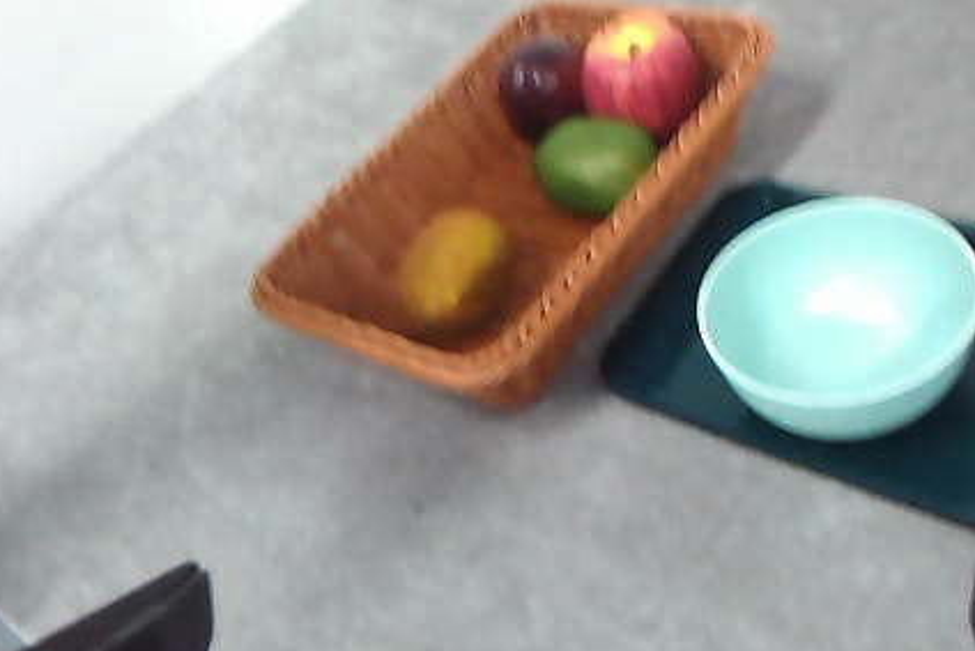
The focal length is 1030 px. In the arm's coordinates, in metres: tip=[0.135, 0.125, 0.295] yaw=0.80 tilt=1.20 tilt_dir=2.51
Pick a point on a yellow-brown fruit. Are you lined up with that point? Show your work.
Yellow-brown fruit: at (454, 267)
Spot straight below the gripper: below the image
Offset right in the image ≈ -0.146 m
Offset up in the image ≈ 0.351 m
Image right, in the arm's axes = (cos(yaw), sin(yaw)) = (cos(0.80), sin(0.80)) = (0.697, 0.717)
Image up, in the arm's axes = (-sin(yaw), cos(yaw)) = (-0.717, 0.697)
Move = offset right × image right + offset up × image up = -0.146 × (0.697, 0.717) + 0.351 × (-0.717, 0.697) = (-0.353, 0.140) m
Target = tip + move = (0.135, 0.125) + (-0.353, 0.140) = (-0.218, 0.265) m
Distance to move = √((-0.353)² + 0.140²) = 0.380 m
Lined up (within 0.02 m)? 0.380 ≥ 0.02, so no
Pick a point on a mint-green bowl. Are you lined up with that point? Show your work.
Mint-green bowl: at (842, 316)
Spot straight below the gripper: below the image
Offset right in the image ≈ 0.041 m
Offset up in the image ≈ 0.301 m
Image right, in the arm's axes = (cos(yaw), sin(yaw)) = (cos(0.80), sin(0.80)) = (0.697, 0.717)
Image up, in the arm's axes = (-sin(yaw), cos(yaw)) = (-0.717, 0.697)
Move = offset right × image right + offset up × image up = 0.041 × (0.697, 0.717) + 0.301 × (-0.717, 0.697) = (-0.187, 0.239) m
Target = tip + move = (0.135, 0.125) + (-0.187, 0.239) = (-0.052, 0.364) m
Distance to move = √((-0.187)² + 0.239²) = 0.303 m
Lined up (within 0.02 m)? 0.303 ≥ 0.02, so no
